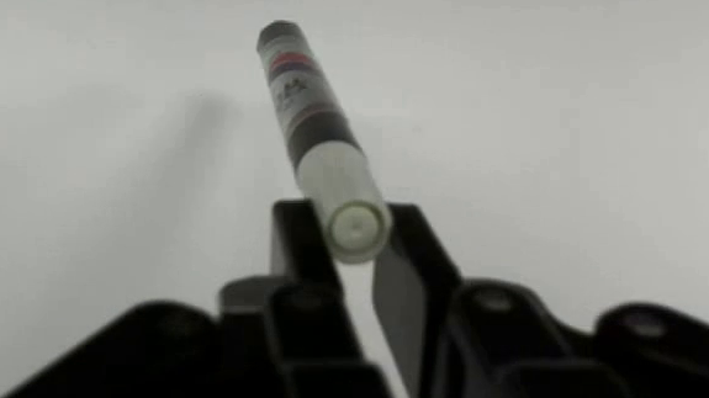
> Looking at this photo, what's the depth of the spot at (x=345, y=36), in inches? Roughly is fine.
14 in
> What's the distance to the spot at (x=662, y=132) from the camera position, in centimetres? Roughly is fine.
39 cm
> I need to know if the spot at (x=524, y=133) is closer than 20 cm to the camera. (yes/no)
No
